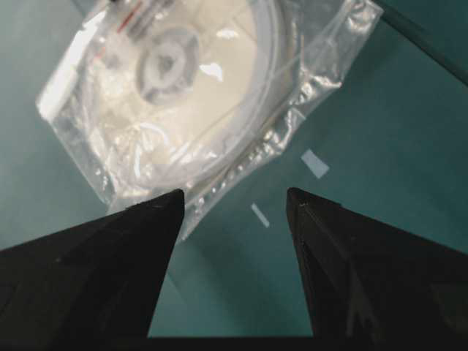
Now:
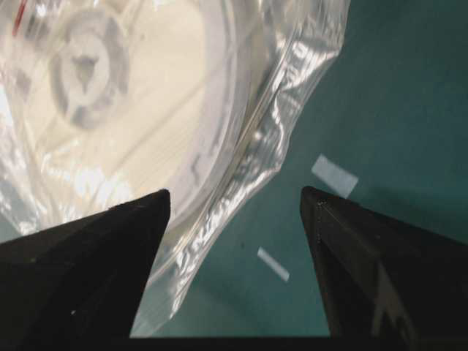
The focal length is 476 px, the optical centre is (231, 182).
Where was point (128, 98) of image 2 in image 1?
[191, 89]
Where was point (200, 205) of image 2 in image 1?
[220, 169]
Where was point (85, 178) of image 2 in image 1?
[142, 137]
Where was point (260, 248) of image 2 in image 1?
[253, 203]
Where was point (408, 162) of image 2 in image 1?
[360, 161]
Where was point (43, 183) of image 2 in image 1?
[107, 136]
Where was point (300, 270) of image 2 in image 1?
[278, 221]
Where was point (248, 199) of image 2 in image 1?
[255, 169]
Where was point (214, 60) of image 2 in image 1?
[257, 77]
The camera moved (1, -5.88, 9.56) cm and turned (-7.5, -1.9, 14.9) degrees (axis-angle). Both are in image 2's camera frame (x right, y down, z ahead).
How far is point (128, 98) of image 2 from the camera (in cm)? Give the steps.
Same point in image 1: (191, 89)
Lens distortion: small
Corrected for the turn = (191, 89) rotated by (7.5, 1.9, -14.9) degrees = (174, 35)
Disparity in y = 35 - 98 = -63 px
Pixels from centre = 35 - 182 = -147 px
Depth = (focal length * move down - pixels from centre * move ahead) / disparity = (476 * (-5.88) - (-147) * 9.56) / (-63) = (-2798.88 - (-1405.32)) / (-63) = -1393.56 / (-63) = 22.1 cm
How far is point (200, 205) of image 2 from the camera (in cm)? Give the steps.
Same point in image 1: (220, 169)
Lens distortion: small
Corrected for the turn = (220, 169) rotated by (7.5, 1.9, -14.9) degrees = (224, 108)
Disparity in y = 108 - 205 = -97 px
Pixels from centre = 108 - 182 = -74 px
Depth = (focal length * move down - pixels from centre * move ahead) / disparity = (476 * (-5.88) - (-74) * 9.56) / (-97) = (-2798.88 - (-707.44)) / (-97) = -2091.44 / (-97) = 21.6 cm
